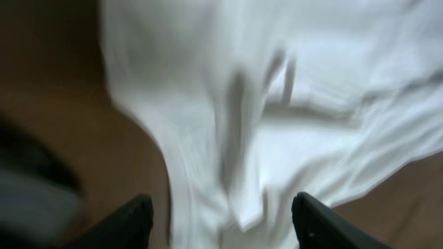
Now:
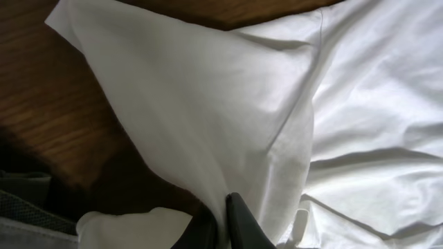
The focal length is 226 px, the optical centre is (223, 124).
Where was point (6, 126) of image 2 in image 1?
[13, 121]
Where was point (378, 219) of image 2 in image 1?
[320, 185]
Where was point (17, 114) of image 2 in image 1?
[22, 110]
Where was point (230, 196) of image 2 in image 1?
on the gripper
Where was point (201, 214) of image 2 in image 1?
on the gripper
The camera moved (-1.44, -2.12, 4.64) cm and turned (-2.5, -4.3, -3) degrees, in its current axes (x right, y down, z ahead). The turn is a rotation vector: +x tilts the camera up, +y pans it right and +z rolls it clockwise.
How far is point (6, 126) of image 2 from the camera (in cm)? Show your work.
Match in image 1: (13, 121)
Lens distortion: small
Corrected for the turn = (13, 121) rotated by (2.5, 4.3, 3) degrees = (43, 102)
Shift in x = 43 - 6 = 37 px
Pixels from centre = 43 - 223 = -180 px
Depth = (focal length * move right - pixels from centre * move ahead) / shift = (226 * (-1.44) - (-180) * 4.64) / 37 = (-325.44 - (-835.2)) / 37 = 509.76 / 37 = 13.8 cm
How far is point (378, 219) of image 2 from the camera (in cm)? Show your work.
Match in image 1: (320, 185)
Lens distortion: small
Corrected for the turn = (320, 185) rotated by (2.5, 4.3, 3) degrees = (336, 182)
Shift in x = 336 - 378 = -42 px
Pixels from centre = 336 - 223 = 113 px
Depth = (focal length * move right - pixels from centre * move ahead) / shift = (226 * (-1.44) - 113 * 4.64) / (-42) = (-325.44 - 524.32) / (-42) = -849.76 / (-42) = 20.2 cm
